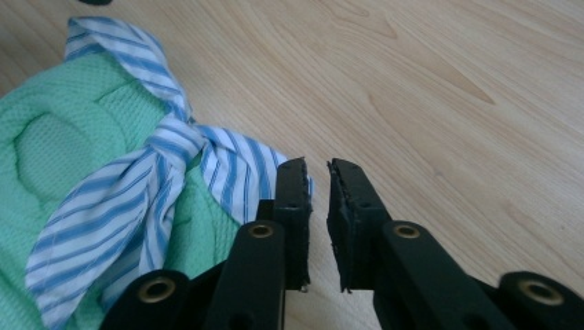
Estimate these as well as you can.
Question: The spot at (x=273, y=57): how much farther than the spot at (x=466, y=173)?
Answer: about 2.6 centimeters

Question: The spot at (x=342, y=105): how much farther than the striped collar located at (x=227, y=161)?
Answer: about 3.8 centimeters

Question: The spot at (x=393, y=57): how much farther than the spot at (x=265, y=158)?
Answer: about 6.5 centimeters

